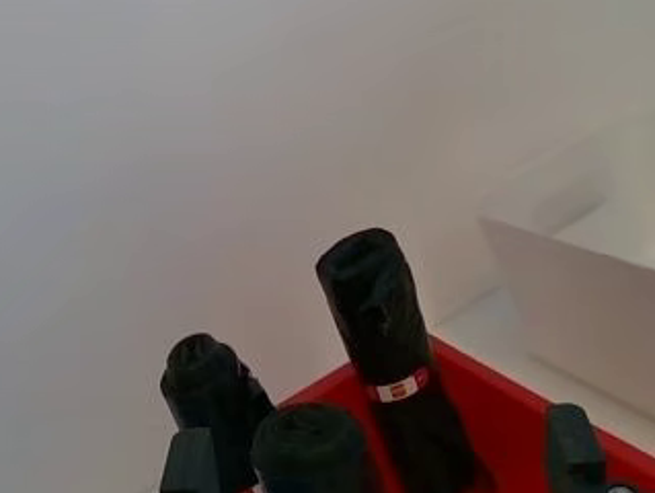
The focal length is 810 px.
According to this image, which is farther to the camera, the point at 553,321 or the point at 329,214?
the point at 329,214

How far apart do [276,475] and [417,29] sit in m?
0.375

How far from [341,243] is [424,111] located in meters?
0.201

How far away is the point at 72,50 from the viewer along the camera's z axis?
0.465 m

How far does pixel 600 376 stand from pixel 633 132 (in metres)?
0.203

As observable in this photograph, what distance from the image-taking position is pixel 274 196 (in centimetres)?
54.7

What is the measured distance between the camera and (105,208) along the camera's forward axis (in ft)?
1.632

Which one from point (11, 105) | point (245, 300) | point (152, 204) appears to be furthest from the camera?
point (245, 300)

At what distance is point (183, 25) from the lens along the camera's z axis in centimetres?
49.0

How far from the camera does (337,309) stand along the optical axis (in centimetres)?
40.4

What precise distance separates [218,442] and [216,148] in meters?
0.214

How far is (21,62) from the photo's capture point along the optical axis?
0.455 m

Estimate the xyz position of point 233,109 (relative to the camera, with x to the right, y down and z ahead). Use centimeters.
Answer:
(-6.1, -8.8, 51.9)

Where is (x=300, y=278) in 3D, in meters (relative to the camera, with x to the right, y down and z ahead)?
(-0.019, 0.021, 0.574)

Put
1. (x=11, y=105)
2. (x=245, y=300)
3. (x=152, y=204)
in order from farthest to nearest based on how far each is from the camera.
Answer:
(x=245, y=300)
(x=152, y=204)
(x=11, y=105)

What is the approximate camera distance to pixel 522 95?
623mm

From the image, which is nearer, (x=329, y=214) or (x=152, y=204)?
(x=152, y=204)

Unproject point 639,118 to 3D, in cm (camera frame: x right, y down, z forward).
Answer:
(23.5, -9.7, 59.7)

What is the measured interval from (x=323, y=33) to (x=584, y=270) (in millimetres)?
228

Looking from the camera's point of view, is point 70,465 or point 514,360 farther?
point 514,360

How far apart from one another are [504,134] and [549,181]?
0.067 m

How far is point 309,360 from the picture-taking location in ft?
1.953

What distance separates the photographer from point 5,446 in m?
0.507
